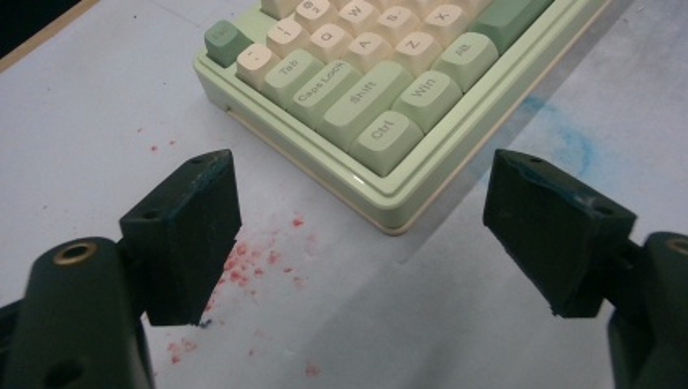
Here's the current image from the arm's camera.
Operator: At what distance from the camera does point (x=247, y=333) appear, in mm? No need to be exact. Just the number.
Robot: 133
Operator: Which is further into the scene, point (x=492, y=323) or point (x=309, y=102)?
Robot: point (x=309, y=102)
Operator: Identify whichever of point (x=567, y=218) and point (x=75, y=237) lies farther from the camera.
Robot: point (x=75, y=237)
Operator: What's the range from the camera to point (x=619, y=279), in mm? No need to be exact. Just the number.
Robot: 71
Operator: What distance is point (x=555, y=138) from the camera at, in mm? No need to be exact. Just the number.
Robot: 138
